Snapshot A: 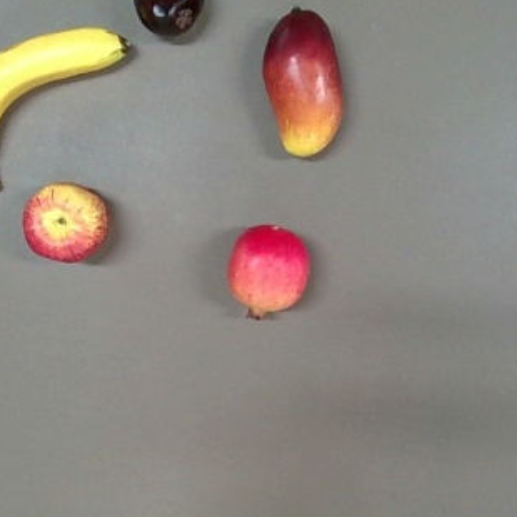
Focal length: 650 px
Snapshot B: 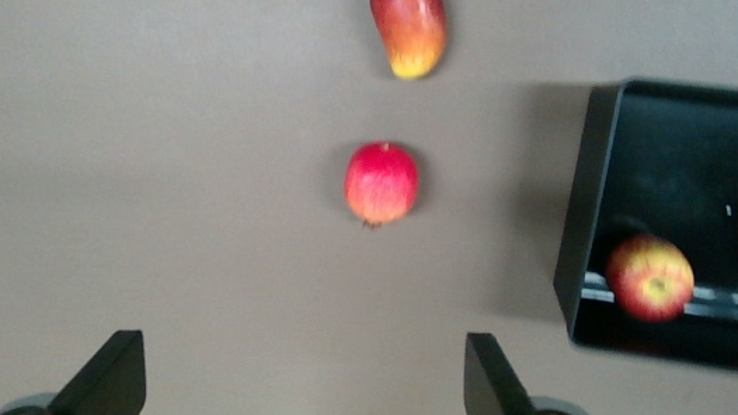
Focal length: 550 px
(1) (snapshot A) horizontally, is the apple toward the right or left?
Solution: left
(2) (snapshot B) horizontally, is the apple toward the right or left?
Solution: right
